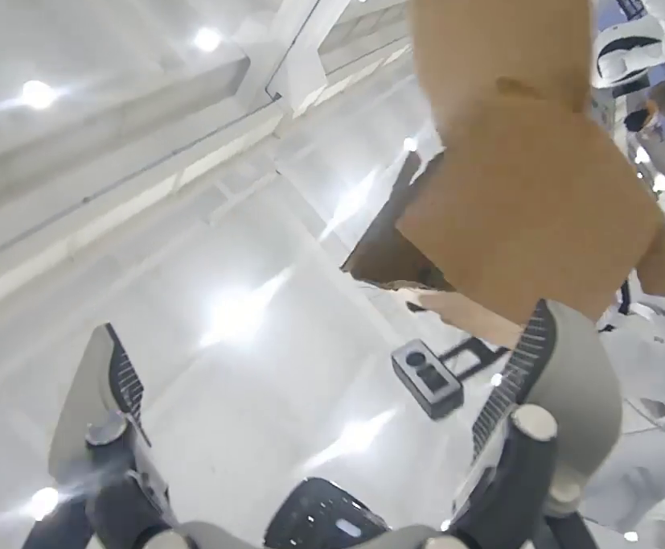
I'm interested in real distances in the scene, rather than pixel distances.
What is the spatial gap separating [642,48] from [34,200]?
449.8 cm

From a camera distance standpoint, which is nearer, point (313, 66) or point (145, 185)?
point (145, 185)

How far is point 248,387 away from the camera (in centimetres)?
390.3

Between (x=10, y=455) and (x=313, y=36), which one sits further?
(x=313, y=36)

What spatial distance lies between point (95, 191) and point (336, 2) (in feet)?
11.77

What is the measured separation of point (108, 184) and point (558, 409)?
463.6 cm

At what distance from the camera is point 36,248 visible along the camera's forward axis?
3.29 m

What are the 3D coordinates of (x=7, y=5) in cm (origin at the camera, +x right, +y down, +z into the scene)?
(-289.2, -244.5, 315.6)

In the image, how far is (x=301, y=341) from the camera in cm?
428.6

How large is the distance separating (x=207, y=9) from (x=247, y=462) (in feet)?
17.19

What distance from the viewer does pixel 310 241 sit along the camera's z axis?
190.56 inches

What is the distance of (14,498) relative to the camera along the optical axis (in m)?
2.83

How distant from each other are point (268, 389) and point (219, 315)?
37.00 inches

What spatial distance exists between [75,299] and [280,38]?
4000mm

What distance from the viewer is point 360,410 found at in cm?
418.2

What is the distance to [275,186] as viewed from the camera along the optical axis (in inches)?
197.34

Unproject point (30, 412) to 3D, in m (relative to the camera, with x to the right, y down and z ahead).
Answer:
(-2.687, 1.225, 3.086)

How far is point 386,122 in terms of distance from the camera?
244.34 inches

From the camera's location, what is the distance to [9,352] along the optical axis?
3.15 m

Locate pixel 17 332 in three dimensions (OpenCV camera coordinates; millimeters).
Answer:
(-2916, 527, 3253)

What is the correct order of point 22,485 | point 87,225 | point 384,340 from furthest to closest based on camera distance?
point 384,340 → point 87,225 → point 22,485

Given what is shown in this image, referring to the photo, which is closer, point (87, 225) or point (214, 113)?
point (87, 225)

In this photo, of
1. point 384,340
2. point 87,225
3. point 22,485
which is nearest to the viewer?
point 22,485
